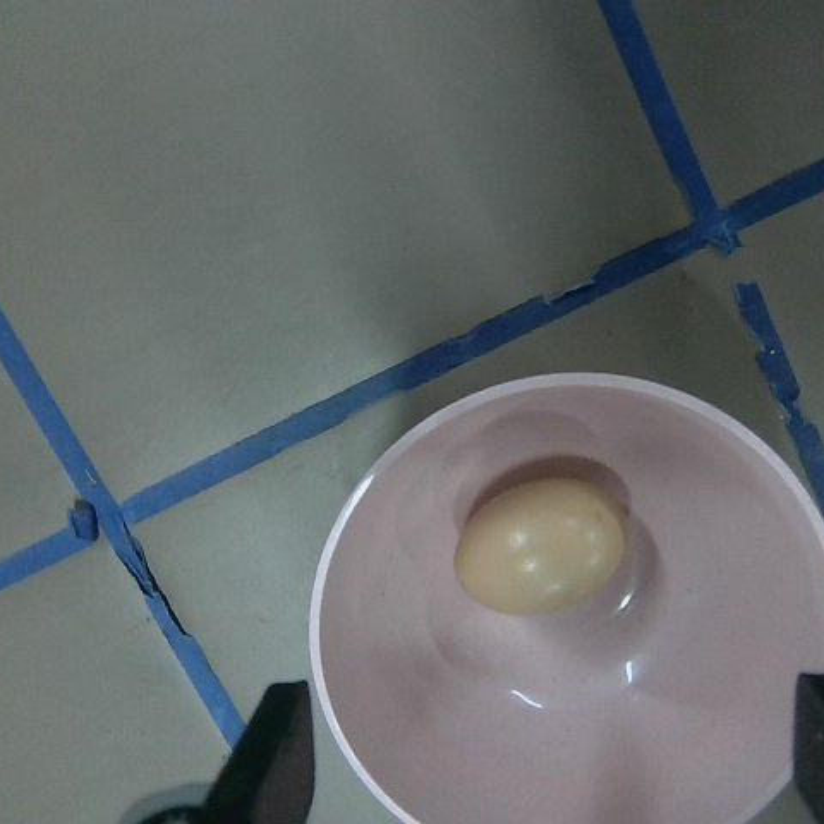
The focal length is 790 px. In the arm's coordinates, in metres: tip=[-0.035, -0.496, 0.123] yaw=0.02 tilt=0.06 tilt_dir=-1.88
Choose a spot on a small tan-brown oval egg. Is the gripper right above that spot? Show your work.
Small tan-brown oval egg: at (543, 545)
Going straight down, the gripper lands at: (531, 555)
Gap right in the image ~ 0.004 m
Gap up in the image ~ 0.003 m
Image right, in the arm's axes = (cos(yaw), sin(yaw)) = (cos(0.02), sin(0.02)) = (1.000, 0.020)
Image up, in the arm's axes = (-sin(yaw), cos(yaw)) = (-0.020, 1.000)
Move = gap right * image right + gap up * image up = 0.004 * (1.000, 0.020) + 0.003 * (-0.020, 1.000) = (0.004, 0.003) m
Target = tip + move = (-0.035, -0.496) + (0.004, 0.003) = (-0.031, -0.493) m
Length of the move = sqrt(0.004**2 + 0.003**2) = 0.005 m
Lined up (within 0.02 m)? 0.005 < 0.02, so yes
